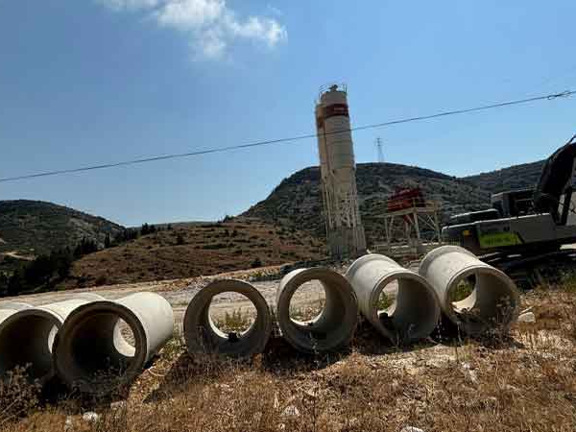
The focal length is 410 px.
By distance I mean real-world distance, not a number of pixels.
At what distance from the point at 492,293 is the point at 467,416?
15.1 feet

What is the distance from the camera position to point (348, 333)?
706 cm

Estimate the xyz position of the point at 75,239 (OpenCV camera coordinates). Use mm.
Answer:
(-40634, 4511, 79096)

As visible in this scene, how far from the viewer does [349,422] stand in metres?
4.38

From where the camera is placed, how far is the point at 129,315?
245 inches

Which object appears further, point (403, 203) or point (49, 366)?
point (403, 203)

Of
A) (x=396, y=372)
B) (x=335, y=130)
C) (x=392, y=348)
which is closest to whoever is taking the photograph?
(x=396, y=372)

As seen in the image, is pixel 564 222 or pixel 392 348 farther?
pixel 564 222

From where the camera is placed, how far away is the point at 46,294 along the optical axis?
2397cm

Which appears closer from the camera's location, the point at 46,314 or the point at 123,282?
the point at 46,314

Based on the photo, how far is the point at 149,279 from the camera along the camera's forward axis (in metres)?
34.8

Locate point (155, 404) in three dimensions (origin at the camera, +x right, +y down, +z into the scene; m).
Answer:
(-1.75, 2.48, 5.43)

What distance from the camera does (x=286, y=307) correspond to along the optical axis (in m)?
7.07

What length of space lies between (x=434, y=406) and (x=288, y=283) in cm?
309

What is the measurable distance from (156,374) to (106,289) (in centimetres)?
1796

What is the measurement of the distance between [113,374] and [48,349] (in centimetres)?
222

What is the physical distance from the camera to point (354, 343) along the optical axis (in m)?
7.36

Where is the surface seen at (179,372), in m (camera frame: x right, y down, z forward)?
(-1.76, 2.52, 6.68)

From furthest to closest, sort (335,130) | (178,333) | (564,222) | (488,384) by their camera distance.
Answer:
(335,130) > (564,222) > (178,333) > (488,384)

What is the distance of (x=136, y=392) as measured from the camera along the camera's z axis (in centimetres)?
618

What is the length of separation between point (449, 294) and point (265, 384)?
3.58 metres

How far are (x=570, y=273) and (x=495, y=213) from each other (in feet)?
8.25

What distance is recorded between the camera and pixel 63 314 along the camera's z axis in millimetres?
6711
